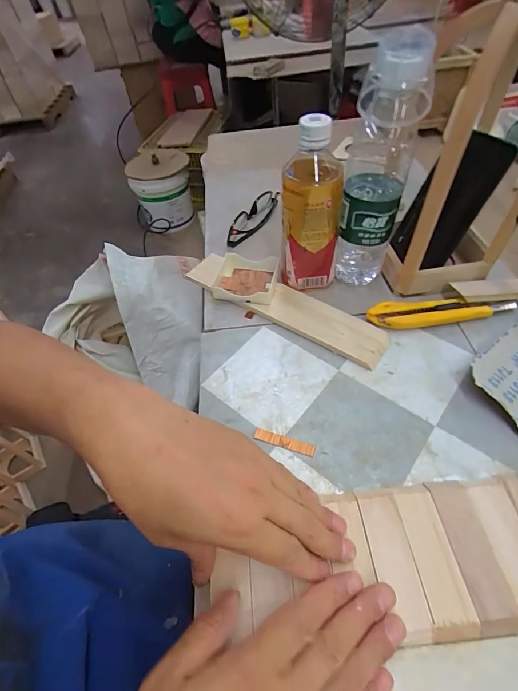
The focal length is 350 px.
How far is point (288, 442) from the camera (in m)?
0.32
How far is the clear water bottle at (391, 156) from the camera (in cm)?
37.2
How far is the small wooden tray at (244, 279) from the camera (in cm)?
44.7
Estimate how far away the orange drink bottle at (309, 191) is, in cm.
39.4
